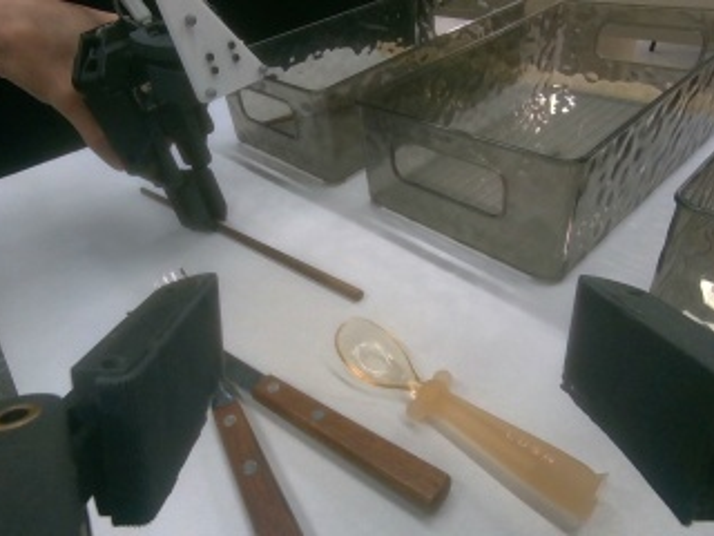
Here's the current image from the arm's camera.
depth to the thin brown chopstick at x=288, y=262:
312 mm
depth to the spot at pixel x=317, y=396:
232 mm
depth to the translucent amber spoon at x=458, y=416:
207 mm
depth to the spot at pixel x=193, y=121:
322 mm
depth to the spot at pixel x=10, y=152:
1078 mm
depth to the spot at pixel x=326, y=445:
204 mm
